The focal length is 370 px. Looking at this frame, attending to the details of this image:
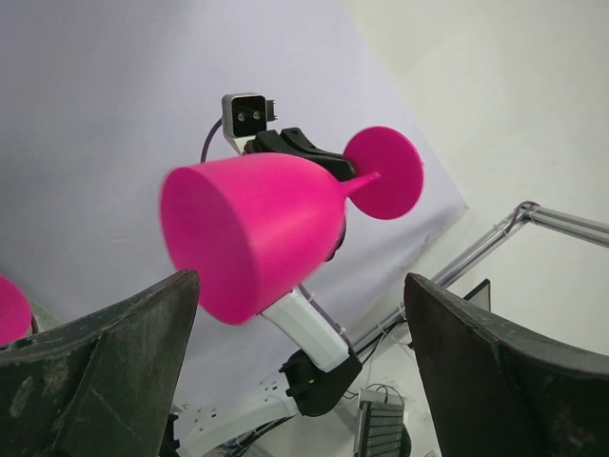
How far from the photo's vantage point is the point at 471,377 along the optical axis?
0.08m

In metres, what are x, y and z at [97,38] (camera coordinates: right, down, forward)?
(-0.383, -0.358, 0.685)

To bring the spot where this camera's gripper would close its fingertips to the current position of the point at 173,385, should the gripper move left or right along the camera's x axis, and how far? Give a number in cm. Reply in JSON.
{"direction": "left", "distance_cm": 4.5}

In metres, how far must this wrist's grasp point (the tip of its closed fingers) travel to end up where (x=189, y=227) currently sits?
0.08

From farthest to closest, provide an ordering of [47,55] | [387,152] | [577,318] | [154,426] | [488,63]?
1. [577,318]
2. [488,63]
3. [47,55]
4. [387,152]
5. [154,426]

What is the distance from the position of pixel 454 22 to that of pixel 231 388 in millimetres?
1009

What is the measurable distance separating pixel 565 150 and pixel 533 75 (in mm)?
233

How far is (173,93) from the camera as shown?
72.7 centimetres

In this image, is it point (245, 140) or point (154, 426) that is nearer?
point (154, 426)

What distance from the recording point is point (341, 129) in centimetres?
80.9

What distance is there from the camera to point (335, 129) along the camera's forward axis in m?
0.81

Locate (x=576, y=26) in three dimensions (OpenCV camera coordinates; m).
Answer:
(0.667, -0.501, 0.903)

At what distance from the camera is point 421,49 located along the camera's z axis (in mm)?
829

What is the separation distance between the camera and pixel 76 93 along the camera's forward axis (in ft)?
2.31

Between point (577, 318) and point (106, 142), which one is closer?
point (106, 142)

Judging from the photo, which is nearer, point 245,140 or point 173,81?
point 245,140

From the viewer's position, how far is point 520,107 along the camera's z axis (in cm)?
92.9

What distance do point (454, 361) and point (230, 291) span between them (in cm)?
11.3

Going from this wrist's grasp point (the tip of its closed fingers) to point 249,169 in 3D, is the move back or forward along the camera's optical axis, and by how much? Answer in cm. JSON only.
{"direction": "forward", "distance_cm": 3.5}

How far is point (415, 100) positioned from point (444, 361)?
2.822 ft

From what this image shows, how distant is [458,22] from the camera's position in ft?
2.73

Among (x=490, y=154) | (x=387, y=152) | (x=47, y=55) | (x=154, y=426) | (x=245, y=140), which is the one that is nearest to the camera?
(x=154, y=426)

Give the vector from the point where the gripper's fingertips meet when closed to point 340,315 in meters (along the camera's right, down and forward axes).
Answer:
(0.094, 0.201, 0.820)

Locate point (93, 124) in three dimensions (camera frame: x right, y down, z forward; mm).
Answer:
(-410, -208, 720)

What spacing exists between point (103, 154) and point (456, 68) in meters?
0.80

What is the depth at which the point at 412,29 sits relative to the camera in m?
0.81

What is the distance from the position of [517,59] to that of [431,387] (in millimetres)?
1024
